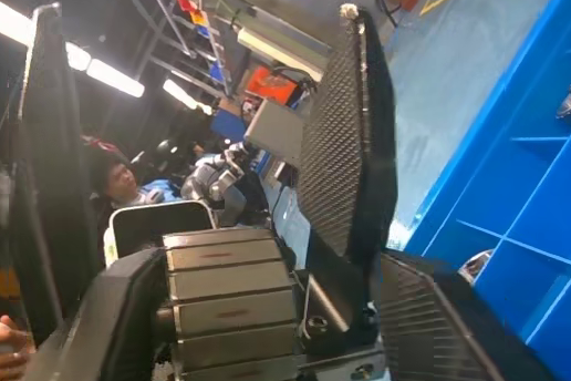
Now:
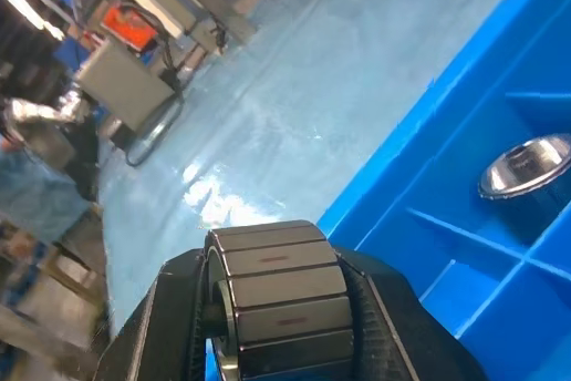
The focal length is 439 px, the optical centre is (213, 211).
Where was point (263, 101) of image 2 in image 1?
[408, 111]
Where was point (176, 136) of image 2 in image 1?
hidden
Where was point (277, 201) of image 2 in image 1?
[429, 177]
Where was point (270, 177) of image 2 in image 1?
[422, 163]
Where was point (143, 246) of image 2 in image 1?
hidden
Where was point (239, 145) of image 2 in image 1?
hidden
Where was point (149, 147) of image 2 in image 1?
hidden
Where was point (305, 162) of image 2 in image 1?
[448, 143]
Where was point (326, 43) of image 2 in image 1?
[454, 51]
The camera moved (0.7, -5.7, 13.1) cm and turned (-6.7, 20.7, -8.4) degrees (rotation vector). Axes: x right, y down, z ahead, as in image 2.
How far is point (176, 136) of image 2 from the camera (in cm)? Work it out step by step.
Same point in image 1: hidden, so can't triangulate
Depth ≈ 67.4 cm
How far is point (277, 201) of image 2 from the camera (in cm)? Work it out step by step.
Same point in image 1: (429, 177)
Lens distortion: small
Without the rotation = (429, 177) rotated by (6.7, -20.7, 8.4) degrees = (263, 149)
Disparity in y = 149 - 201 = -52 px
Pixels from centre = 149 - 211 = -62 px
Depth = (focal length · move down - pixels from centre · move ahead) / disparity = (439 · (-5.7) - (-62) · 13.1) / (-52) = (-2502.3 - (-812.2)) / (-52) = -1690.1 / (-52) = 32.5 cm
